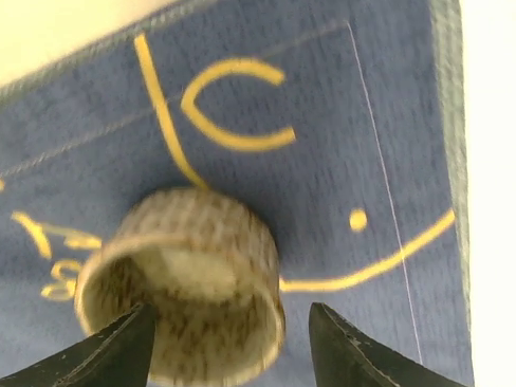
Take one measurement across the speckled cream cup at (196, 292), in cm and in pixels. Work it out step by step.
Physical size ≈ 6.8 cm
Edges: (115, 234), (279, 352)
Size in pixels = √((279 - 115)² + (352 - 234)²) = 202 px
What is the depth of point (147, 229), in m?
0.128
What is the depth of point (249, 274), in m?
0.127
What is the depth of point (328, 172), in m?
0.142
